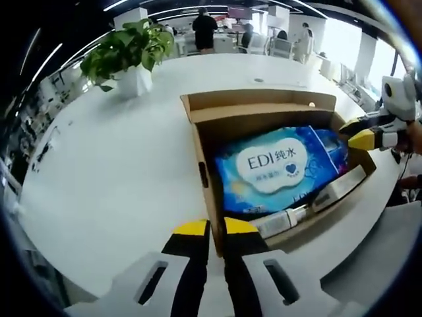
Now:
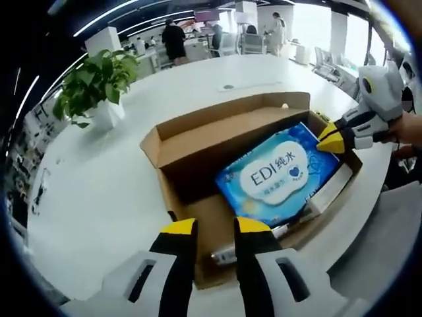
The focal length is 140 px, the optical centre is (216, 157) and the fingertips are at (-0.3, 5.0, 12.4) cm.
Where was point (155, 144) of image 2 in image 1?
[190, 108]
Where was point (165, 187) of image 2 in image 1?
[198, 139]
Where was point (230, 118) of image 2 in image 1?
[259, 104]
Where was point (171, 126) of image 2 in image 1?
[202, 98]
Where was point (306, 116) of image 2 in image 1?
[329, 117]
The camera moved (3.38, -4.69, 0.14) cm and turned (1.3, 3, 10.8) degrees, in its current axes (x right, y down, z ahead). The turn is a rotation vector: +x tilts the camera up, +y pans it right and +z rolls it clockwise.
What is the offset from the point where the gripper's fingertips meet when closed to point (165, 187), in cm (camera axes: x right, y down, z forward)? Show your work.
Same point in image 1: (198, 139)
Lens distortion: small
With the camera's turn undone = (198, 139) rotated by (-1.3, -3, -10.8) degrees = (188, 146)
Parallax in y = 146 - 187 = -41 px
Pixels from centre = 146 - 157 = -11 px
Depth = (focal length * move down - pixels from centre * move ahead) / parallax = (140 * (-4.69) - (-11) * 0.14) / (-41) = (-656.6 - (-1.54)) / (-41) = -655.06 / (-41) = 16.0 cm
Right of the camera ≈ -6.2 cm
Down from the camera ≈ 3.6 cm
Offset = (right, down, depth) - fingertips = (-6.2, 3.6, 16.0) - (-0.3, 5.0, 12.4) = (-5.9, -1.4, 3.6) cm
Would closing now pinch that exact spot? no
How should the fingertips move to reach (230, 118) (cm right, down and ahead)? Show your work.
Same point in image 1: (259, 104)
Lens distortion: too large to triangulate
Depth ≈ 31.9 cm
Right of the camera ≈ 3.4 cm
Down from the camera ≈ -9.2 cm
Offset = (right, down, depth) - fingertips = (3.4, -9.2, 31.9) - (-0.3, 5.0, 12.4) = (3.7, -14.2, 19.5) cm
Would closing now pinch that exact spot? no
